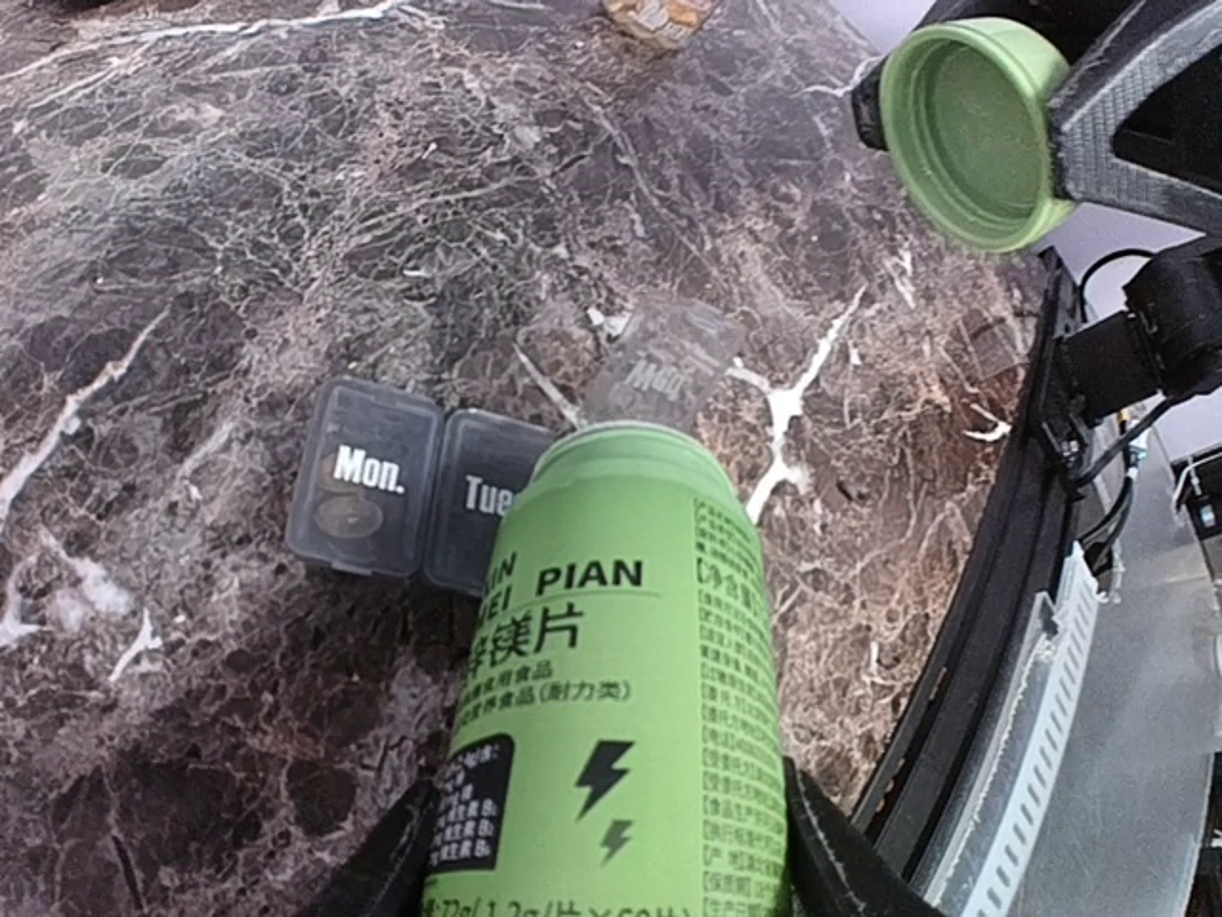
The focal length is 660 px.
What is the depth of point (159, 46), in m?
0.154
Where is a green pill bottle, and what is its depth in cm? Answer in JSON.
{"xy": [613, 784], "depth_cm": 6.5}
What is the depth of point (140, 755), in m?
0.105
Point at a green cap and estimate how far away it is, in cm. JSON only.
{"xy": [969, 85], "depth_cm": 11.2}
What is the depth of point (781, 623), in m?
0.194
